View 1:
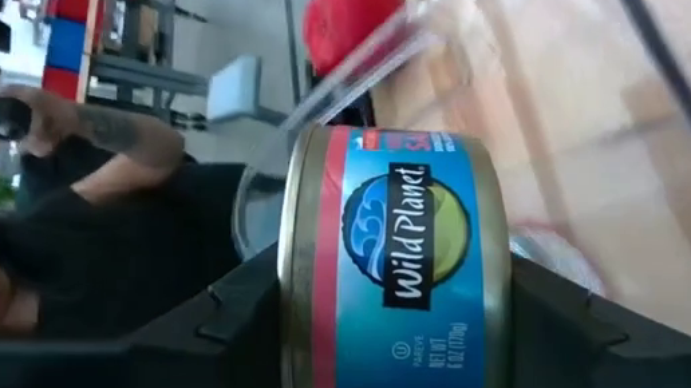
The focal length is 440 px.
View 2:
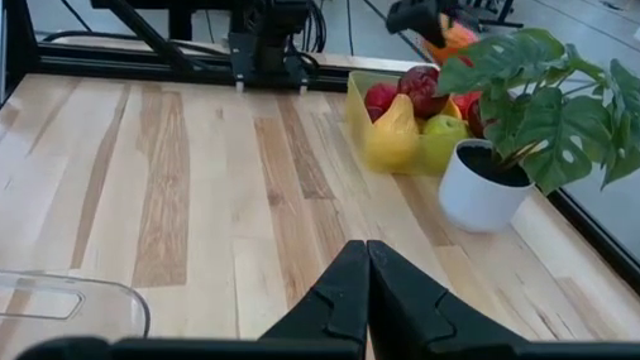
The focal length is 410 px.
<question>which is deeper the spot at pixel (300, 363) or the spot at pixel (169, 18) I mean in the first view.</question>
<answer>The spot at pixel (169, 18)</answer>
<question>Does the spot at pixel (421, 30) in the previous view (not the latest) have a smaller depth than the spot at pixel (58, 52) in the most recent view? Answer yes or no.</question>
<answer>Yes</answer>
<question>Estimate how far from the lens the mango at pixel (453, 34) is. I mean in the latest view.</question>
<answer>Approx. 48.9 cm</answer>
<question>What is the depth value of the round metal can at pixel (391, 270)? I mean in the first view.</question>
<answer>Approx. 7.8 cm</answer>
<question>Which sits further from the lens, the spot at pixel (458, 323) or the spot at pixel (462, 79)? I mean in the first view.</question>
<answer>The spot at pixel (462, 79)</answer>
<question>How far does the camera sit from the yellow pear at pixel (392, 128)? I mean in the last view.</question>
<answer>Approx. 54.2 cm</answer>
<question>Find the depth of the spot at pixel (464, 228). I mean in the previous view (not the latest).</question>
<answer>Approx. 8.2 cm</answer>
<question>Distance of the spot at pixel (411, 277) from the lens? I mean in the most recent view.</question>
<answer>Approx. 8.0 cm</answer>
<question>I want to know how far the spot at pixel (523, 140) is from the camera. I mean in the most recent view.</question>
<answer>Approx. 36.0 cm</answer>
